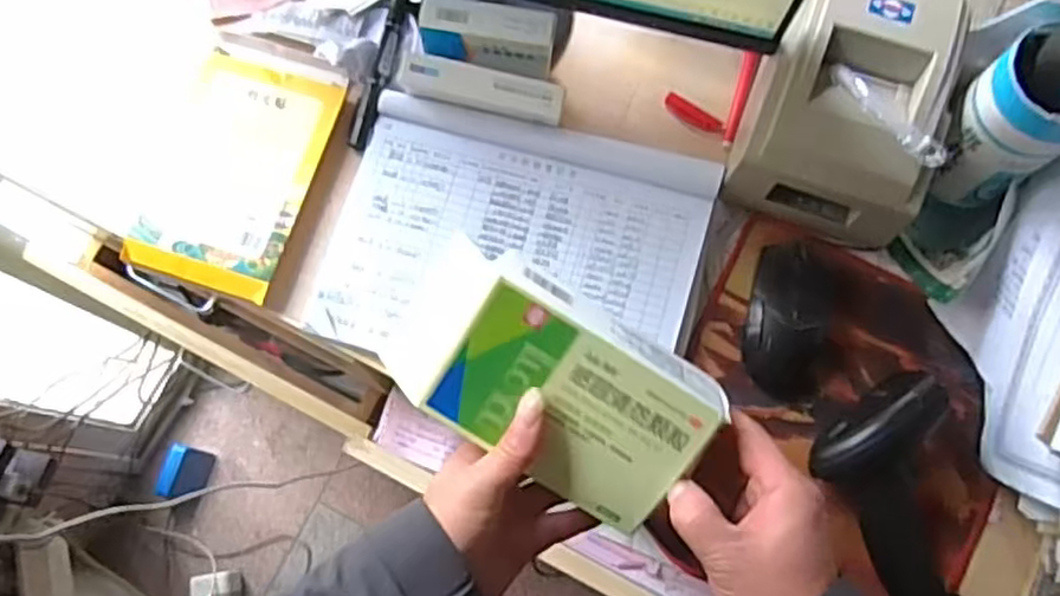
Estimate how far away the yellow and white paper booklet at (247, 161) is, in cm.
66.3
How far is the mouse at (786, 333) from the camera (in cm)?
60.9
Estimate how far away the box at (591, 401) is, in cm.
43.9
